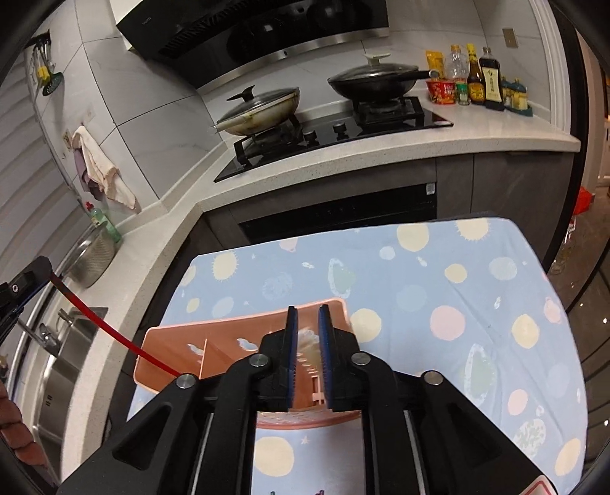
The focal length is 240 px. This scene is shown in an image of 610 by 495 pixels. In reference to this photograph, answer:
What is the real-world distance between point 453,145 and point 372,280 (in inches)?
16.64

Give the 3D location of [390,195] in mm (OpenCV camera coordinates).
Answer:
(226, -163, 595)

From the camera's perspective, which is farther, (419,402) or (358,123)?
(358,123)

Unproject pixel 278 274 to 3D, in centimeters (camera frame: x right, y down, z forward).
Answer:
(-4.4, 3.0, 38.1)

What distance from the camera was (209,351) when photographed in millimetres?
186

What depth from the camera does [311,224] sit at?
2.264 feet

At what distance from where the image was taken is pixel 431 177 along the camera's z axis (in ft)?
1.761

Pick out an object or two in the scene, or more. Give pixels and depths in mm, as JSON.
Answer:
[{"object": "blurred white utensil", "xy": [309, 343], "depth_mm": 186}]

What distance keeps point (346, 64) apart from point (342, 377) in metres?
1.122

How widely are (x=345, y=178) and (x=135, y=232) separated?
0.753m

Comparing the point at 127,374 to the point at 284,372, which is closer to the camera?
the point at 284,372

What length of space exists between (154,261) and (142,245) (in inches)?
6.82

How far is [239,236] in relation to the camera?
74.3 centimetres

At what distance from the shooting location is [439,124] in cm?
50.6

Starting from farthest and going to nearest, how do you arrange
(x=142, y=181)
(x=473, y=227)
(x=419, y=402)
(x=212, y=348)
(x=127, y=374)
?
(x=142, y=181)
(x=127, y=374)
(x=473, y=227)
(x=212, y=348)
(x=419, y=402)

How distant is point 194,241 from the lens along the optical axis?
0.622 m

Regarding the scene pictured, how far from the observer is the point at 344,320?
14.9 cm

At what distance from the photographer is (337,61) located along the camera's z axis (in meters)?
0.757
